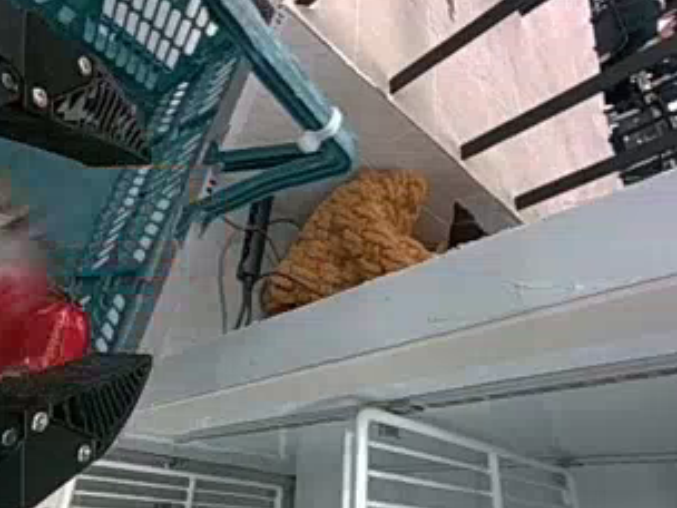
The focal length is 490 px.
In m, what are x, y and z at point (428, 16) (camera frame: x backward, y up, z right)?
(-1.380, 0.672, 0.252)

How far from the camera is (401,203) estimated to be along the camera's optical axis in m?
1.145

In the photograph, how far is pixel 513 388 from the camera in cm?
27.4

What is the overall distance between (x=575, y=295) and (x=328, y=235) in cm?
95.9

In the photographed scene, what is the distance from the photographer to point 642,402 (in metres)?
0.283

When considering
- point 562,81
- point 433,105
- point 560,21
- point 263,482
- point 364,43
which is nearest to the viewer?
point 263,482

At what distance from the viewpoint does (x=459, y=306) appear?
0.710ft

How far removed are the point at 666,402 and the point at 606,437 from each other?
121 millimetres

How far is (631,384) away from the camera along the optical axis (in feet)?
0.830

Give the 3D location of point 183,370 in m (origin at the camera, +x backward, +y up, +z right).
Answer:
(-0.358, -0.088, -0.117)

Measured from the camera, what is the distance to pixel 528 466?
47.3 centimetres

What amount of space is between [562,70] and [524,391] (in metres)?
2.767

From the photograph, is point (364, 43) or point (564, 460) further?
point (364, 43)

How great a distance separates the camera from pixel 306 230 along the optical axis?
119.0cm

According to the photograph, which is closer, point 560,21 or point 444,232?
point 444,232

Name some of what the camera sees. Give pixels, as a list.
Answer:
- basket [150, 192]

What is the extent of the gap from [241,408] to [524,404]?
0.193 meters

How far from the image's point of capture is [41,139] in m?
0.133
